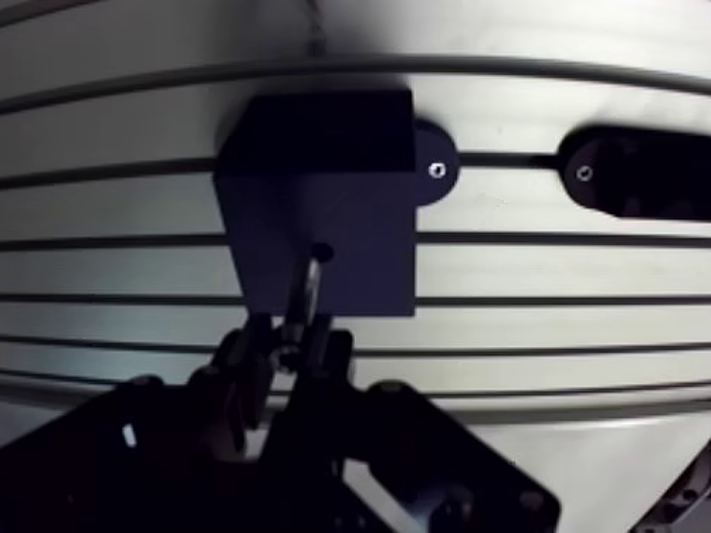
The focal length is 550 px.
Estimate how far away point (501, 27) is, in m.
0.213
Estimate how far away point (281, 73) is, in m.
0.234
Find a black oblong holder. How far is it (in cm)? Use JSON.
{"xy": [332, 165], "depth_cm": 19.3}
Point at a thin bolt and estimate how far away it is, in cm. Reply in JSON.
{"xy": [436, 169], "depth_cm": 25.4}
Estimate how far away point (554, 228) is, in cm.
28.9
